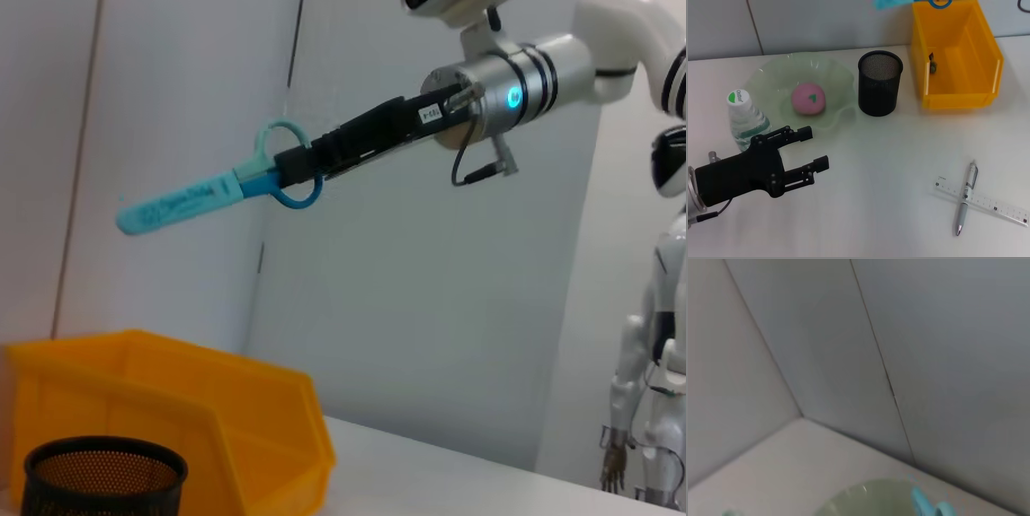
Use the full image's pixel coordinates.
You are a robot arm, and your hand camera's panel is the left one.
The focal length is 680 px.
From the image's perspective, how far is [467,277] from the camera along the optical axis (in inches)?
33.38

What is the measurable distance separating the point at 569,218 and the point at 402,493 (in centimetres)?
37.6

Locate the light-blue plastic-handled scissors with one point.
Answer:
(211, 196)

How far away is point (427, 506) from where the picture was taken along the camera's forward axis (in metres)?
0.636

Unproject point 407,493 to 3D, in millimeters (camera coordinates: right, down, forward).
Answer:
(61, 225, 662)

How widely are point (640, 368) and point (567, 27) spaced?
1.514 m

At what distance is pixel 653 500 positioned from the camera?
5.391ft

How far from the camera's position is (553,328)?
82.1 centimetres

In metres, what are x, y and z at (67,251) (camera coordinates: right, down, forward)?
(-0.224, -0.006, 0.559)

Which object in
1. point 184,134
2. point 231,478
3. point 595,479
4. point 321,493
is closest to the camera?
point 231,478

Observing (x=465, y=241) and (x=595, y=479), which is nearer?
(x=465, y=241)

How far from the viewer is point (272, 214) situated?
923mm

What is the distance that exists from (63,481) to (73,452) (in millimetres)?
16

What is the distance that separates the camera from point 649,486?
65.00 inches

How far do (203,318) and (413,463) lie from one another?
0.288 m

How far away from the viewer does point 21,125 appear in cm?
49.5

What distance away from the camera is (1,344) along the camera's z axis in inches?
20.11

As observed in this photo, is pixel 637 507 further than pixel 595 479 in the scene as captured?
No
